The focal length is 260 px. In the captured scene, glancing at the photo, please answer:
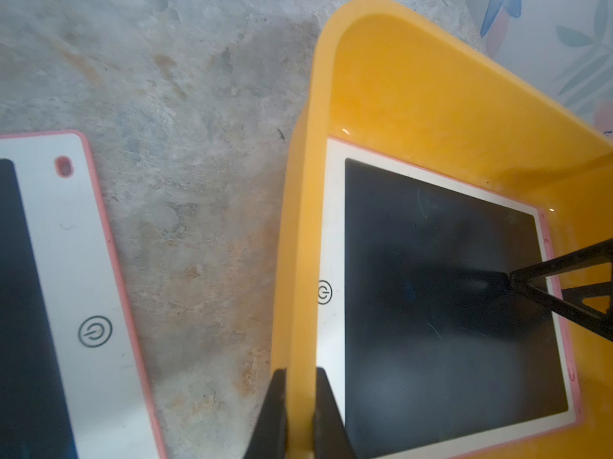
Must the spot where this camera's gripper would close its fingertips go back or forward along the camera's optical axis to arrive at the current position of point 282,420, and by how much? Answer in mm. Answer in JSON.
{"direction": "back", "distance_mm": 26}

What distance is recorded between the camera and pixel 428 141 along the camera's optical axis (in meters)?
0.191

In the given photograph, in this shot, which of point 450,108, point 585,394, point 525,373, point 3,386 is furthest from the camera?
point 585,394

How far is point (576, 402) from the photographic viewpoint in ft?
0.690

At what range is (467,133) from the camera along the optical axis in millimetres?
186

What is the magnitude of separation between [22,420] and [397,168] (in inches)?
9.13

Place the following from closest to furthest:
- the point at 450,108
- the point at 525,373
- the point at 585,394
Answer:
the point at 450,108 < the point at 525,373 < the point at 585,394

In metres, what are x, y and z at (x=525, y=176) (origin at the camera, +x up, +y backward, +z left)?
(0.043, -0.232, -0.190)

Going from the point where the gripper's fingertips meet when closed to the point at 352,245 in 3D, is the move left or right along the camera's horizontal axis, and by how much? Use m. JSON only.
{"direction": "right", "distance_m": 0.032}

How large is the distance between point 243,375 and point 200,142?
131 millimetres

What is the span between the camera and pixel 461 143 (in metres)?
0.194

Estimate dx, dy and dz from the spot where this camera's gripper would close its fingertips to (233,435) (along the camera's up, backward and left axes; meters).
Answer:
(-0.048, -0.036, 0.035)

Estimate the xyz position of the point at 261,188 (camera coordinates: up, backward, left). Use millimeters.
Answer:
(25, -168, 30)

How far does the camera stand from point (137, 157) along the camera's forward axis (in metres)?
0.141

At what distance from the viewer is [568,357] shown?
0.718ft

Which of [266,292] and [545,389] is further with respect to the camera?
[545,389]

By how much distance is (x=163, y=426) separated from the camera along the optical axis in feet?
0.391

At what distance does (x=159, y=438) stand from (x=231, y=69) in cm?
20.6

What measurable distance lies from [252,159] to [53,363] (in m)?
0.137

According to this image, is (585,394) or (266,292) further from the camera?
(585,394)

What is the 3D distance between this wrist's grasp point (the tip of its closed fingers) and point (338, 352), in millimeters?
60

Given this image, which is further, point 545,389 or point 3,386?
point 545,389

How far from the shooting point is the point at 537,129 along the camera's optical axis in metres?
0.188

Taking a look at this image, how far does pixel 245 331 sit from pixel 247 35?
19.4 centimetres

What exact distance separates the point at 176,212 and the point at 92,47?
10.1cm

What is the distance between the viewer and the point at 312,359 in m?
0.077

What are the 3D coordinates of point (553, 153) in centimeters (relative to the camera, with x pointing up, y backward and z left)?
(5.6, -20.9, -19.3)
